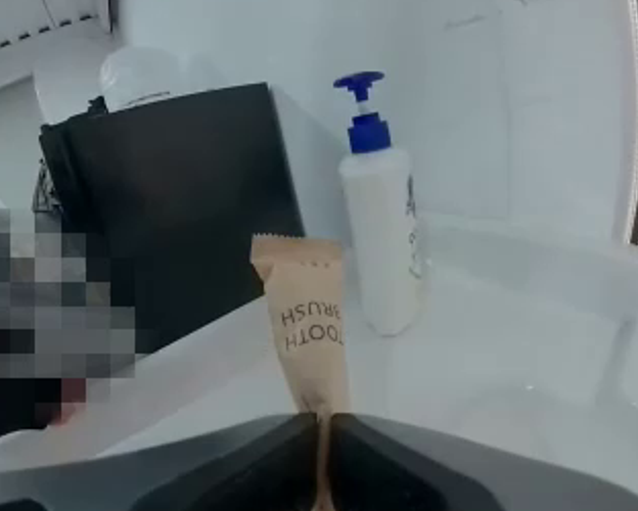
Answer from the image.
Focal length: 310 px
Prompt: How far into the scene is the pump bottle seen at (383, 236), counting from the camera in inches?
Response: 8.6 in

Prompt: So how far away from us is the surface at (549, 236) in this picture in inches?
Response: 9.1 in

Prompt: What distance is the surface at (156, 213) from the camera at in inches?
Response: 19.1 in

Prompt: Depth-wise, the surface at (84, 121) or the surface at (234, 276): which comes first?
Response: the surface at (84, 121)

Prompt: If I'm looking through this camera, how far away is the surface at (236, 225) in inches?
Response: 22.5 in

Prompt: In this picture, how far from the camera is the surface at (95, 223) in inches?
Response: 17.3 in

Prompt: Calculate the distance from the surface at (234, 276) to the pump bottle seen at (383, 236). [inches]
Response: 17.1 in

